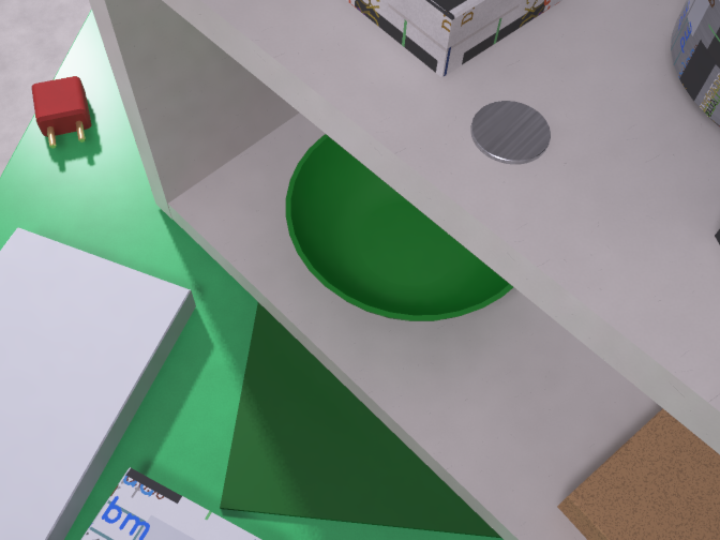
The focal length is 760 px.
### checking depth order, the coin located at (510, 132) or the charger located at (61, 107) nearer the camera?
The coin.

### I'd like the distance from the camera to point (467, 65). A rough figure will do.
26 centimetres.

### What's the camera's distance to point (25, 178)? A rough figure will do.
51 centimetres.

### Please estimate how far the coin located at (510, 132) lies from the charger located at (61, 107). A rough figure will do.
37 centimetres.

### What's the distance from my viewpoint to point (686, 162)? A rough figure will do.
24 centimetres.

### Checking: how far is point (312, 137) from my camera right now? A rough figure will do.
51 centimetres.

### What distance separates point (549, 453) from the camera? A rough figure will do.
40 centimetres.

